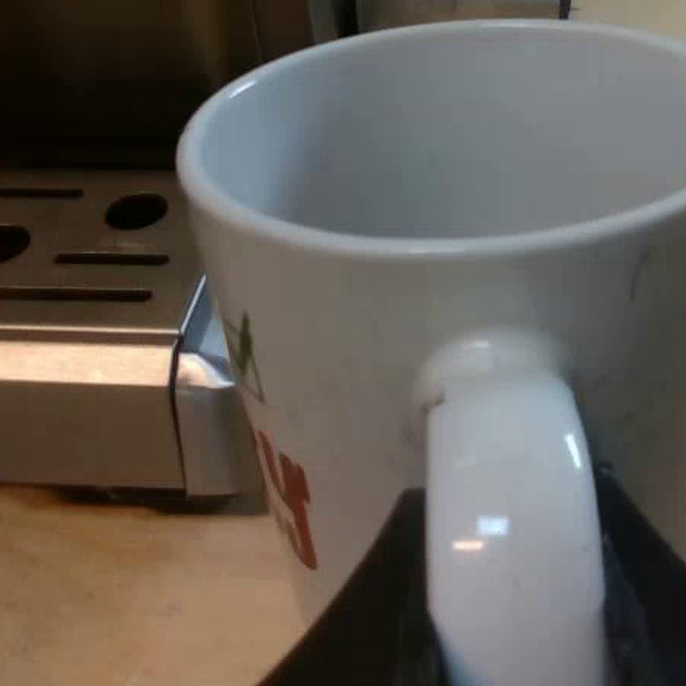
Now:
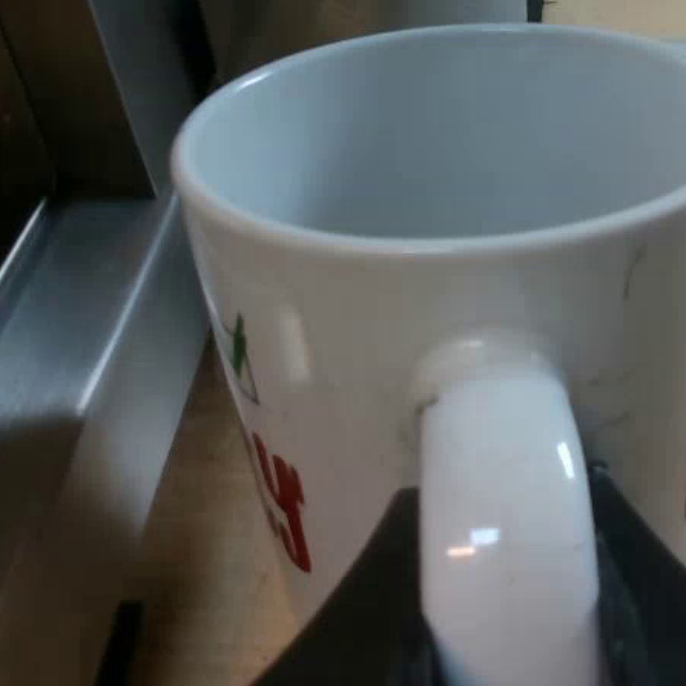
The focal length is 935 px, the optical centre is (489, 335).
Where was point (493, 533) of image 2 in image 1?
moved
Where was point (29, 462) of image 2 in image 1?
hidden
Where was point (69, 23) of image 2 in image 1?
[295, 21]
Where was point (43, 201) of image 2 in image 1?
hidden
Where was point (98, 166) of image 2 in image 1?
hidden
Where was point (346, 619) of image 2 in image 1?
on the gripper
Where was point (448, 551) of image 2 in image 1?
moved
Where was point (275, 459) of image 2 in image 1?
on the gripper
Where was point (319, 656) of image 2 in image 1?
on the gripper
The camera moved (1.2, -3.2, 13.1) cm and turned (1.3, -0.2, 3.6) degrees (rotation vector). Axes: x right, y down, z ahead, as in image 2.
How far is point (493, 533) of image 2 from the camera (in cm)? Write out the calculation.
Match in image 1: it moved, so can't triangulate
Estimated depth ≈ 8.4 cm
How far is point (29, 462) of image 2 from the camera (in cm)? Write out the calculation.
Match in image 1: hidden, so can't triangulate
Estimated depth ≈ 15.4 cm
